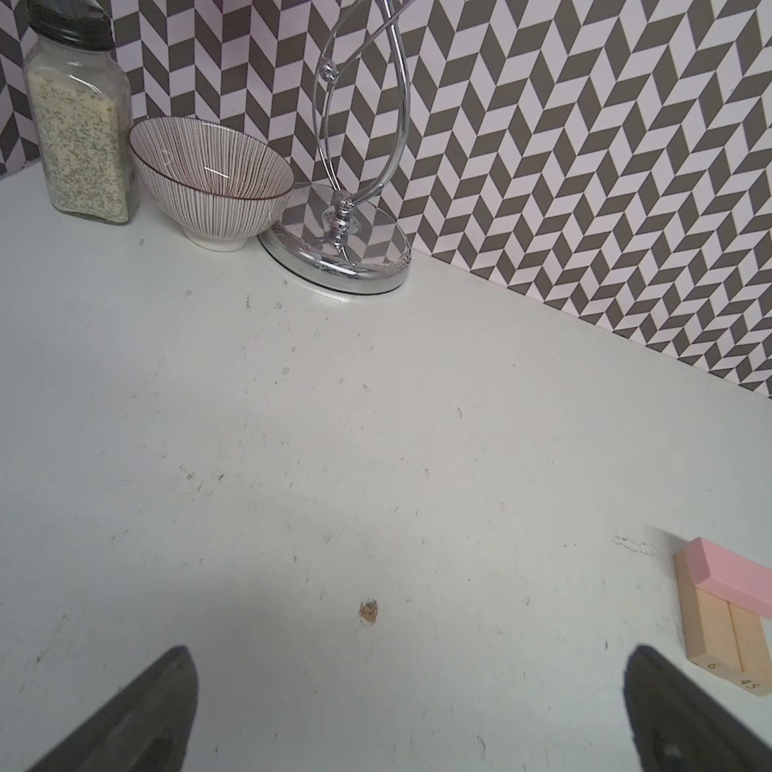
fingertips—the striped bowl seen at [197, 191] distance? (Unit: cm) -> 31.4
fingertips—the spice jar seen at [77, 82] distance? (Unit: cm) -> 36.4
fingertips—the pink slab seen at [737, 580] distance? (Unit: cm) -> 29.8
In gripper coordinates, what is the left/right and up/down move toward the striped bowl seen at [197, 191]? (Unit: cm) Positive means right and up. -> -13.5, 8.6
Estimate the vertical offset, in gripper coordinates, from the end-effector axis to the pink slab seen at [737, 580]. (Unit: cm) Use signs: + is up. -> -12.9
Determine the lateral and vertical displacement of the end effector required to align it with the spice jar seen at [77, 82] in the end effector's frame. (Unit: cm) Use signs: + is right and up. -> -19.8, 14.3
